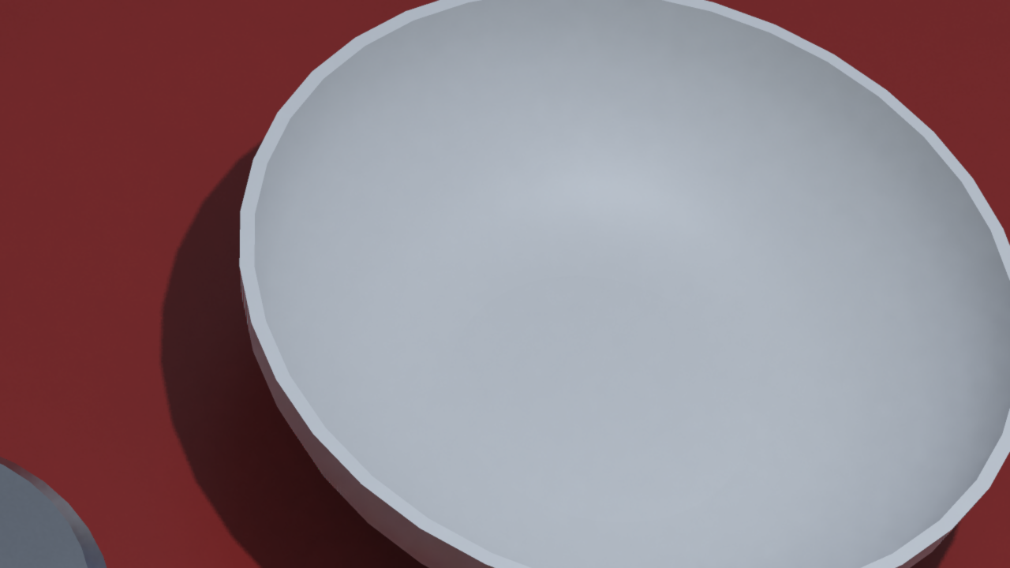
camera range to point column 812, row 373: 752 mm
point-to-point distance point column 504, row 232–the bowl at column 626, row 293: 30 mm
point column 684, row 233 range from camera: 769 mm
